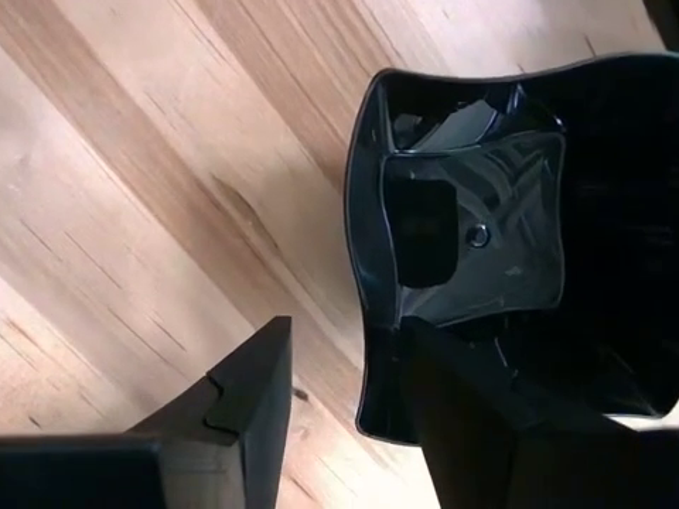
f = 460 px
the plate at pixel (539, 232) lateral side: right
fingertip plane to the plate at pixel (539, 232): 2.5 cm
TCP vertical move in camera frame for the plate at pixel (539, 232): up
